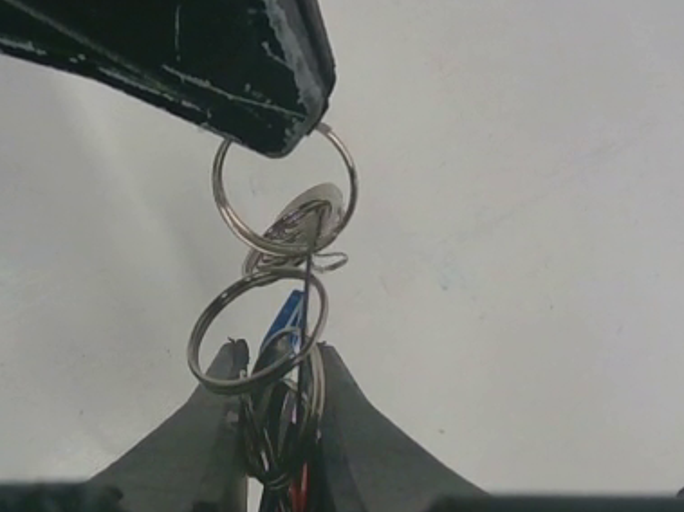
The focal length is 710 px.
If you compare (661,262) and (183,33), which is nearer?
(183,33)

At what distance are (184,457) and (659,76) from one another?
46.8 centimetres

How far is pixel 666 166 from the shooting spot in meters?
0.466

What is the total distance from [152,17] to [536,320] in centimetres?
36.1

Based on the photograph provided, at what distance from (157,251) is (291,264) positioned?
195 millimetres

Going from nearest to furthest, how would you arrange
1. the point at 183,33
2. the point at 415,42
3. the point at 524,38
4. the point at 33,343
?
1. the point at 183,33
2. the point at 33,343
3. the point at 415,42
4. the point at 524,38

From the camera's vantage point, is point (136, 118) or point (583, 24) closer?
point (136, 118)

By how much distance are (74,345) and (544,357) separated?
0.258 metres

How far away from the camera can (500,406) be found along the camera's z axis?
1.299ft

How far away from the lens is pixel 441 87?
1.318 ft

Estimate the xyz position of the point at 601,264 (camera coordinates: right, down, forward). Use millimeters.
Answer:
(155, 5, 436)

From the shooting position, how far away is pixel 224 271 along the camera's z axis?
339 mm

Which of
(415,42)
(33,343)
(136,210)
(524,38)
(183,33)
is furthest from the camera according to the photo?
(524,38)

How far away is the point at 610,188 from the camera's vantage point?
44.5 centimetres

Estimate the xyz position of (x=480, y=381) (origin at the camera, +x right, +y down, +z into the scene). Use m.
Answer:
(0.076, 0.069, 0.392)

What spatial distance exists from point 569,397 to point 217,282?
0.218 m

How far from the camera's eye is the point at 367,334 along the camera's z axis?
14.45 inches

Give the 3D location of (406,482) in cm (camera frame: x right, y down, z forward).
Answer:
(0.7, 2.5, 7.8)

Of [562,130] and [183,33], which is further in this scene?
[562,130]

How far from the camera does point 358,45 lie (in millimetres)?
383

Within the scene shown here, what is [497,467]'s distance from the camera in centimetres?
39.1

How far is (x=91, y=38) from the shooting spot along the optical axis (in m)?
0.086

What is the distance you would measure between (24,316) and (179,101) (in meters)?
0.243
